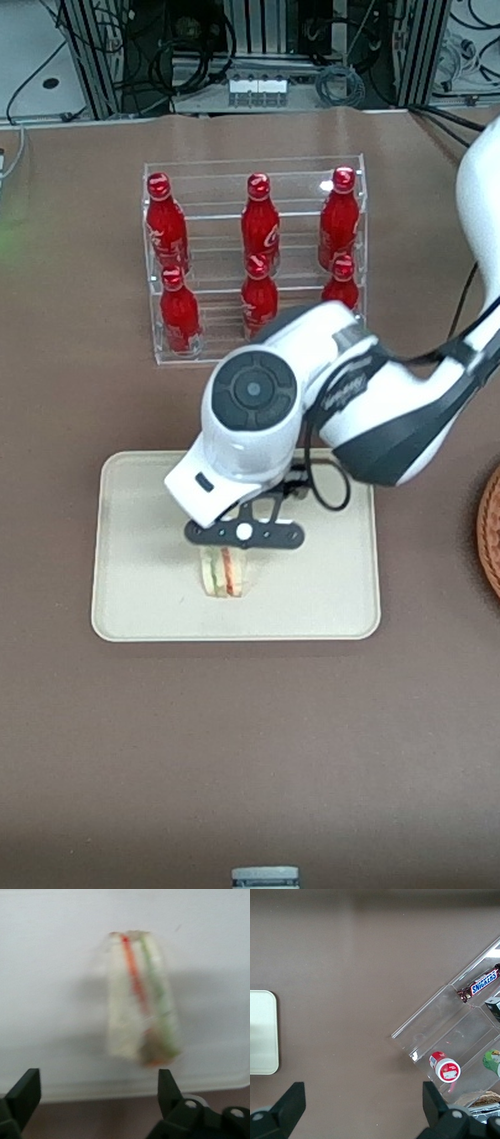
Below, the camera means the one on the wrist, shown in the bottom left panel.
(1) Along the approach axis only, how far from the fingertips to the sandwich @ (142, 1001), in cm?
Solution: 11.9 cm
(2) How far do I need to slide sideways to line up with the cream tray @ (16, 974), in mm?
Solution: 104 mm left
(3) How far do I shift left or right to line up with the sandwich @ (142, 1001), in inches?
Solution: 1.7 in right
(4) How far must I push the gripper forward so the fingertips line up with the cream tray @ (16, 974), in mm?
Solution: 112 mm
